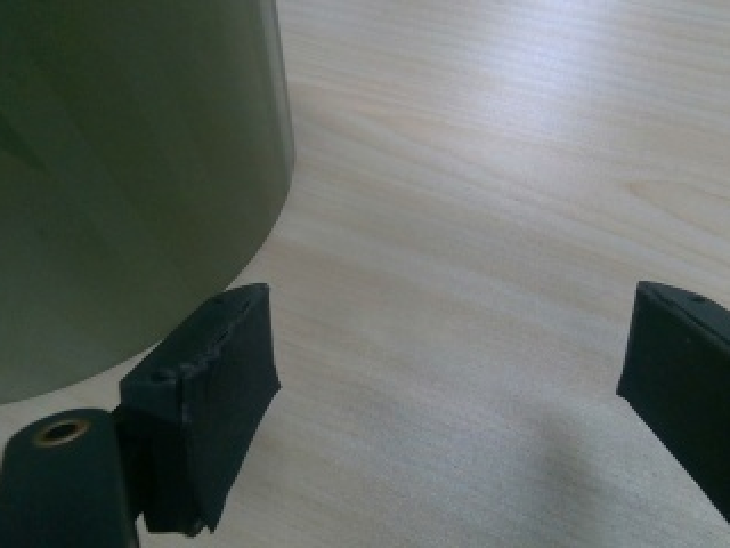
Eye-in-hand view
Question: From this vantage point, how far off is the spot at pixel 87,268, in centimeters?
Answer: roughly 11.2 centimeters

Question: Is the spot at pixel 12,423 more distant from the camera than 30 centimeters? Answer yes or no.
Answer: no

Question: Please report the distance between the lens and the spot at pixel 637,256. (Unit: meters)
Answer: roughly 0.146 meters

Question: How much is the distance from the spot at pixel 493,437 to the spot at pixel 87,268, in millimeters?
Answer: roughly 102 millimeters

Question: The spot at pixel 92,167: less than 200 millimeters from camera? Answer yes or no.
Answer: yes

